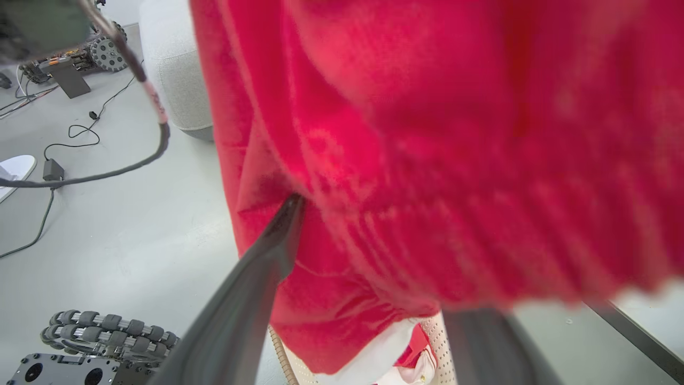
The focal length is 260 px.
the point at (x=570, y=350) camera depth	45 centimeters
